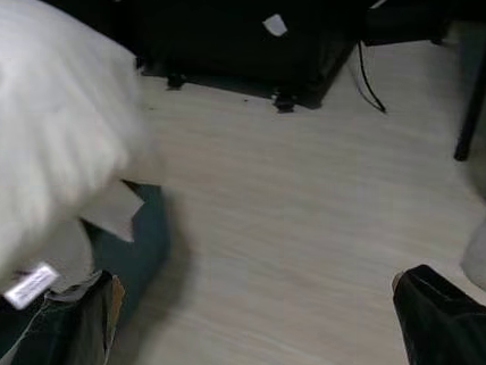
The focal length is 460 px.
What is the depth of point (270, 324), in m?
0.704
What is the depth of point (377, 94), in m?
1.047
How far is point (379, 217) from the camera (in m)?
0.824
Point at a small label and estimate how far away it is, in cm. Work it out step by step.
Position in the image: (33, 280)
Endpoints: (10, 302), (47, 265)
Span in pixels = √((47 - 10)² + (302 - 265)²) = 52 px
Real span ≈ 3.9 cm
Depth = focal length × real span / span in pixels = 460 × 3.9 / 52 = 34.5 cm
